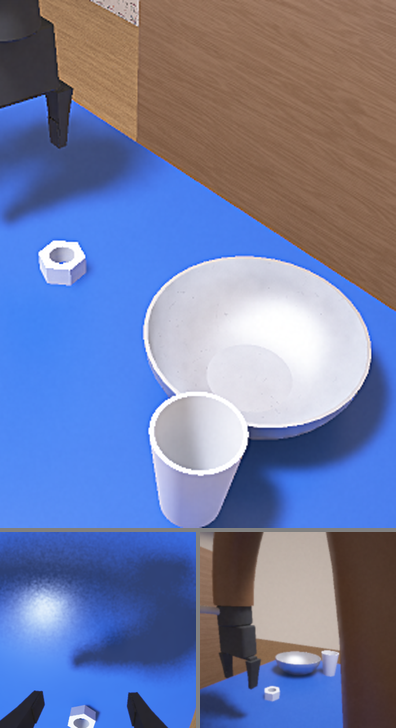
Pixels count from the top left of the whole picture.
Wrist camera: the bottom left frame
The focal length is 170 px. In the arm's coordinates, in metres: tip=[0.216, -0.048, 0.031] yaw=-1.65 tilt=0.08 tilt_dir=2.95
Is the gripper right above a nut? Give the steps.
Nut: pixel (83, 714)
Spot straight below the gripper: (88, 664)
Gap right in the picture ≈ -0.008 m
Gap up in the picture ≈ -0.070 m
Picture right, in the arm's axes = (cos(yaw), sin(yaw)) = (cos(-1.65), sin(-1.65)) = (-0.079, -0.997)
Picture up, in the arm's axes = (-sin(yaw), cos(yaw)) = (0.997, -0.079)
Move = gap right × picture right + gap up × picture up = -0.008 × (-0.079, -0.997) + (-0.070) × (0.997, -0.079) = (-0.069, 0.014) m
Target = tip + move = (0.216, -0.048) + (-0.069, 0.014) = (0.147, -0.034) m
Length of the move = √((-0.069)² + 0.014²) = 0.070 m
Lined up (within 0.02 m)? 0.070 ≥ 0.02, so no
